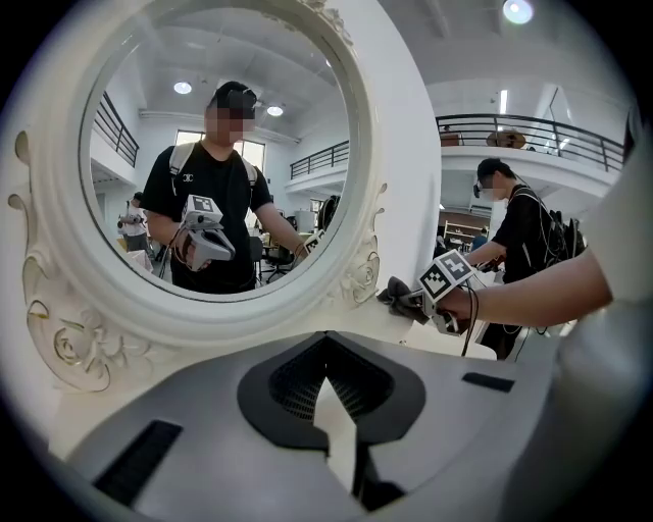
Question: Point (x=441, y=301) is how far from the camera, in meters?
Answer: 0.263 m or so.

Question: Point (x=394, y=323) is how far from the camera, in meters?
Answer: 0.377 m or so.

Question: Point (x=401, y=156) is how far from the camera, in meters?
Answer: 0.389 m or so.

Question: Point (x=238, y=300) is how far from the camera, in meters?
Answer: 0.199 m or so.

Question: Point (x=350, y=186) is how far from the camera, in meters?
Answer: 0.314 m or so.

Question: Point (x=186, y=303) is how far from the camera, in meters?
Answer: 0.139 m or so.

